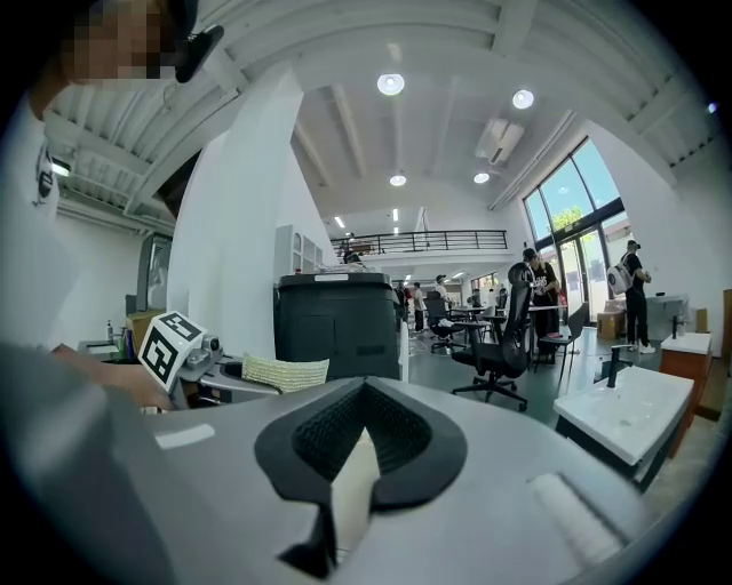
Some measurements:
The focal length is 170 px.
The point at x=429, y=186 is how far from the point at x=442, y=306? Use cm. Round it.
476cm.
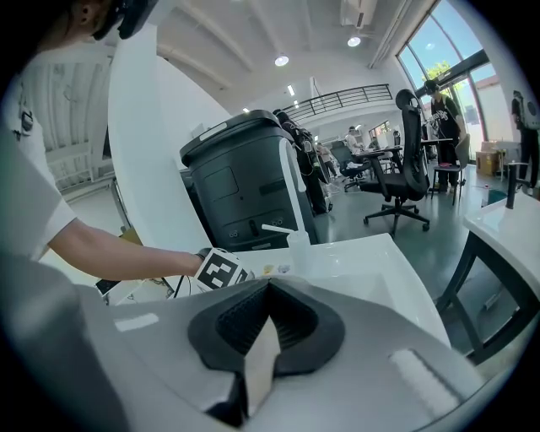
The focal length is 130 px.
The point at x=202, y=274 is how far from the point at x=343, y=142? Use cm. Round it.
345cm.
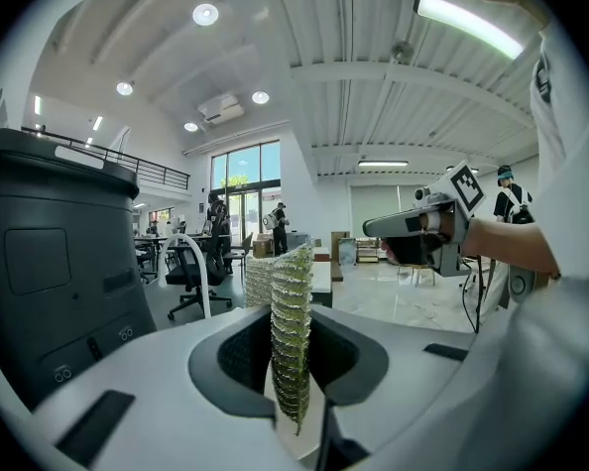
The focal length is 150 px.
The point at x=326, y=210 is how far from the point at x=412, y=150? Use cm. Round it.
286cm.
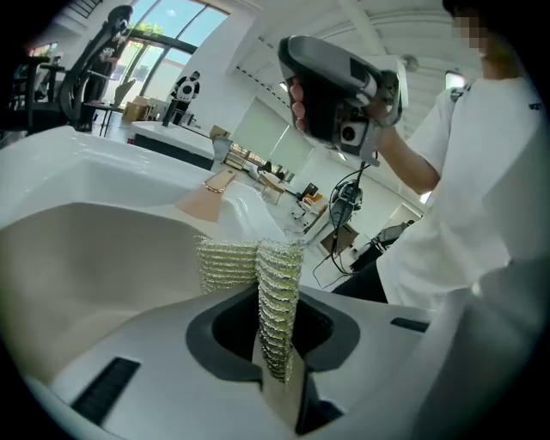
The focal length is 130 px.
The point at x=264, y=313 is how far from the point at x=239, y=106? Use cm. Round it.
480cm.
